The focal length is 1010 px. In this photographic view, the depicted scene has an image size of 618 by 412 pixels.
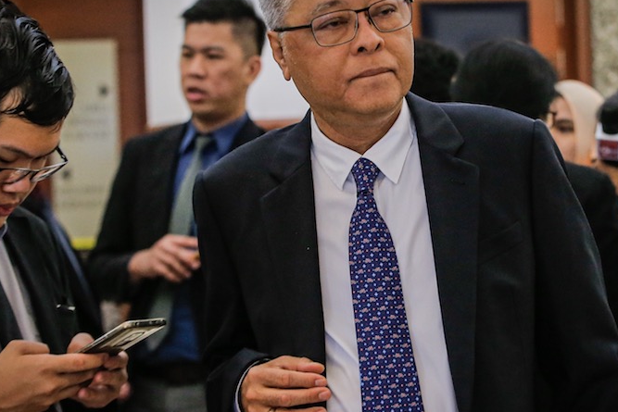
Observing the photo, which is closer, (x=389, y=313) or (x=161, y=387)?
(x=389, y=313)

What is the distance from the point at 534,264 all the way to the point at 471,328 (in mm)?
163

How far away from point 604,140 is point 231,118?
1125mm

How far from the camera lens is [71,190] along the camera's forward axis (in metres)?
5.77

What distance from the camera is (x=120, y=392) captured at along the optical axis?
202 centimetres

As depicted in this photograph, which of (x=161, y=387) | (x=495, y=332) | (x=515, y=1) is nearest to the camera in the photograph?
(x=495, y=332)

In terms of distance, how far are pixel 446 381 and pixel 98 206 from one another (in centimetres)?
442

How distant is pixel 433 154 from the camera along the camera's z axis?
1.72m

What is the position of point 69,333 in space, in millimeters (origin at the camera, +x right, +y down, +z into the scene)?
(-494, 264, 2099)

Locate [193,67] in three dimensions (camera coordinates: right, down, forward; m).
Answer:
(-0.36, -0.43, 3.13)

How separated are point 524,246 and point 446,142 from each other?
0.74 feet

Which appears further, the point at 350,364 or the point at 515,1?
the point at 515,1

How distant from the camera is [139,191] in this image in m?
3.09

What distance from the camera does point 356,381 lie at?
5.45ft

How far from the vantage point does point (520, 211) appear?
166 centimetres

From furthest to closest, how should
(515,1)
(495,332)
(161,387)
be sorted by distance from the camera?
1. (515,1)
2. (161,387)
3. (495,332)

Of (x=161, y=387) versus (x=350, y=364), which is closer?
(x=350, y=364)

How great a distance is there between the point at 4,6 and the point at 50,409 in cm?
77

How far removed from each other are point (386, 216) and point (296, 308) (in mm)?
222

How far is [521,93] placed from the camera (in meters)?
2.34

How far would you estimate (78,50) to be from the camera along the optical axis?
5.84 meters

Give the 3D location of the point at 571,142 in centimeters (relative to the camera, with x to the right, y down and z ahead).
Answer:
(82, -20, 313)

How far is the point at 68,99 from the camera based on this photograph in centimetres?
193
